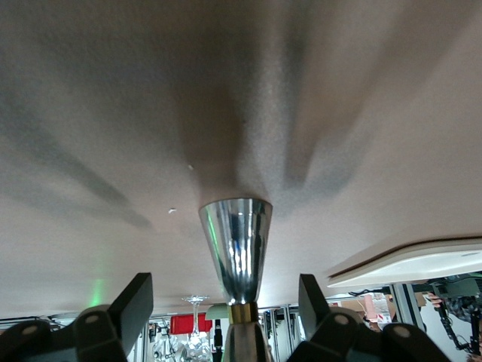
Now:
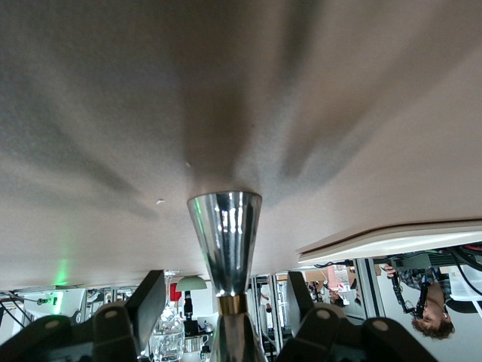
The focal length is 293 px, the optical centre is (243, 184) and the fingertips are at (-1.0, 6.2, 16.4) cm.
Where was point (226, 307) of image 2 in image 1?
[237, 316]
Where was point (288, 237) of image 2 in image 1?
[311, 256]
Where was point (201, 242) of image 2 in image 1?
[212, 251]
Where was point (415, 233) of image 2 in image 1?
[449, 249]
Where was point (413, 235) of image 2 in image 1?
[447, 251]
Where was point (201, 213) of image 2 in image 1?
[211, 220]
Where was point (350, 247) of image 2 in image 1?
[380, 267]
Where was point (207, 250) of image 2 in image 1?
[218, 257]
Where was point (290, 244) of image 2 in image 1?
[315, 264]
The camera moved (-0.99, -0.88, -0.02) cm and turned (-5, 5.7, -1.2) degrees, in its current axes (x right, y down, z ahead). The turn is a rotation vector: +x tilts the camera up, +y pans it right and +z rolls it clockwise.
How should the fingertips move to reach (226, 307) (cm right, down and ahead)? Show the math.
In image 1: (237, 316)
Lens distortion: small
Without the rotation = (237, 316) rotated by (5, -5.7, 1.2) degrees = (206, 287)
Disparity in x = 206 - 226 = -20 px
Pixels from centre = 206 - 243 = -37 px
Depth = (focal length × move right - pixels from centre × move ahead) / disparity = (293 × (-0.99) - (-37) × (-0.02)) / (-20) = (-290.07 - 0.74) / (-20) = -290.81 / (-20) = 14.5 cm
Right of the camera = (x - centre x) × depth / focal length = (226 - 243) × 14.5 / 293 = -0.8 cm
Down from the camera = (y - centre y) × depth / focal length = (307 - 184) × 14.5 / 293 = 6.1 cm
From the fingertips = (right, down, depth) - fingertips = (-0.8, 6.1, 14.5) - (-1.0, 6.2, 16.4) = (0.2, -0.1, -1.9) cm
Is that point where the fingertips would close? yes
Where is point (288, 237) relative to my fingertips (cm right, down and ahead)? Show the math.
In image 1: (311, 256)
Lens distortion: small
Without the rotation = (311, 256) rotated by (5, -5.7, 1.2) degrees = (279, 229)
Disparity in x = 279 - 288 = -9 px, too small to triangulate
Estimated depth ≈ 31.8 cm
Right of the camera = (x - centre x) × depth / focal length = (288 - 243) × 31.8 / 293 = 4.9 cm
Down from the camera = (y - centre y) × depth / focal length = (237 - 184) × 31.8 / 293 = 5.8 cm
From the fingertips = (right, down, depth) - fingertips = (4.9, 5.8, 31.8) - (-1.0, 6.2, 16.4) = (5.9, -0.4, 15.4) cm
Is that point where the fingertips would close? no
